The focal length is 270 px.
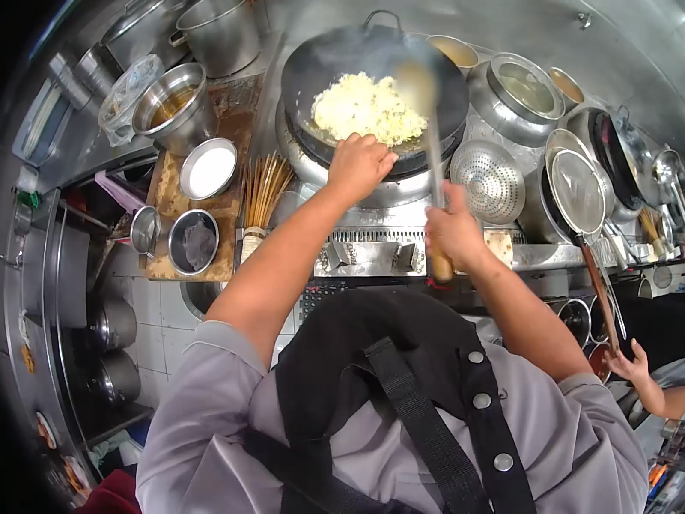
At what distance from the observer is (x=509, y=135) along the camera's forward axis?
2.215 feet

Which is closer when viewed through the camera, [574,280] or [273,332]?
[273,332]

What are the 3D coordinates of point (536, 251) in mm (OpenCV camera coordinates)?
(531, -15, 589)

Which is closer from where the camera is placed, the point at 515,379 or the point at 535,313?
the point at 515,379

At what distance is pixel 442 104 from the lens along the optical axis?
47.7 centimetres

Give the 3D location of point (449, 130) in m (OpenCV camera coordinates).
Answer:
(0.210, -0.261, 0.462)

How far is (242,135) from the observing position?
0.64m

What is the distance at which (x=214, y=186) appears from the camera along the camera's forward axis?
21.58 inches

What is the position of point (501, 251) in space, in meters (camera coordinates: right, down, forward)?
(0.367, -0.013, 0.535)

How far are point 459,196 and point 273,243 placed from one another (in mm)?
269

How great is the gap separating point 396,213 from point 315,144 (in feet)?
1.82

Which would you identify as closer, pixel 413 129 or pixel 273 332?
pixel 273 332

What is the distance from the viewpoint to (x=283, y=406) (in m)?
0.17

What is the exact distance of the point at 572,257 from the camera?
59.0cm

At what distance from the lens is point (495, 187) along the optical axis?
0.63 meters

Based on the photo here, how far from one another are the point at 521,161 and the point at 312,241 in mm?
706

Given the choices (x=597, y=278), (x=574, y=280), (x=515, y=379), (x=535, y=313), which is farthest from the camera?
(x=574, y=280)

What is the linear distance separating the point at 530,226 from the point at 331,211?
619 mm

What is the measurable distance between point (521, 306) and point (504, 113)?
27.38 inches

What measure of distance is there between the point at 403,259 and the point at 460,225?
27.3 cm

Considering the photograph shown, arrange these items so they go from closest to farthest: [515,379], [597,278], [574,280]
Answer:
[515,379] < [597,278] < [574,280]

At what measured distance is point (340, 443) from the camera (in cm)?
14.5

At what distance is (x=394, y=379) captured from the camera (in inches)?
6.78
